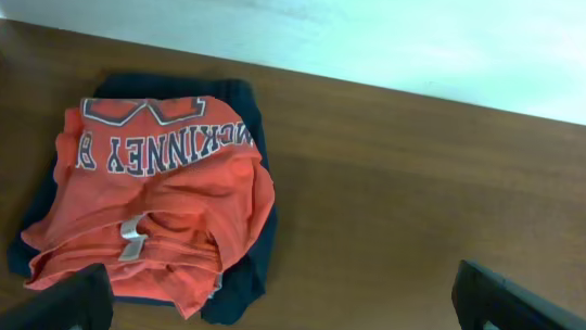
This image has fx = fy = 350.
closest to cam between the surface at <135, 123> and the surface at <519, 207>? the surface at <135, 123>
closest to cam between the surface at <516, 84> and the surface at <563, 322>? the surface at <563, 322>
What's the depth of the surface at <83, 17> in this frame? 0.518 metres
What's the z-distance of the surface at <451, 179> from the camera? 0.548 metres
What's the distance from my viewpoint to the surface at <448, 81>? 0.565 metres
